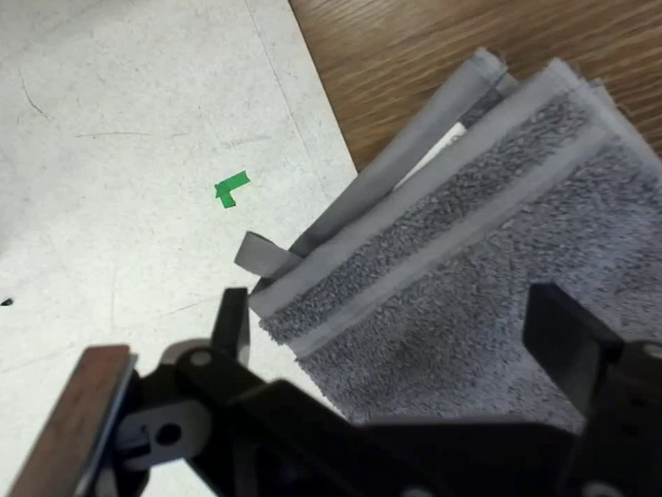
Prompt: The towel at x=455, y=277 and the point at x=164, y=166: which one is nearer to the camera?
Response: the towel at x=455, y=277

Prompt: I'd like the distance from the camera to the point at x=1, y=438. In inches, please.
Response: around 50.9 inches

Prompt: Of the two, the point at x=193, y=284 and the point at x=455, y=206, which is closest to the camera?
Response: the point at x=455, y=206

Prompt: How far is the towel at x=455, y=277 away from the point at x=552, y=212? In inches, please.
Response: around 1.7 inches

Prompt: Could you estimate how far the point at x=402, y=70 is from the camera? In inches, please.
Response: around 8.0 inches

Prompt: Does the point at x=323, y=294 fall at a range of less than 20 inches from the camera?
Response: yes

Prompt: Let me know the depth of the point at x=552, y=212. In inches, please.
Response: around 7.6 inches

